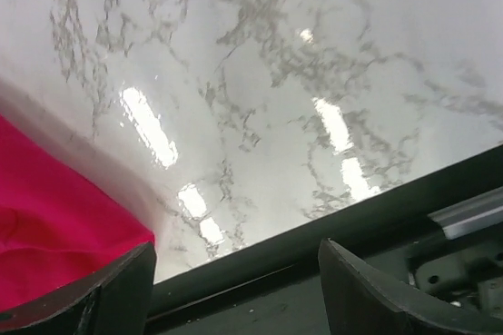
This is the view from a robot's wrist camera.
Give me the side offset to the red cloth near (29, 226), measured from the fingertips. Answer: left by 10.8 centimeters
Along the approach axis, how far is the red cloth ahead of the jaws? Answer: 2.9 centimeters
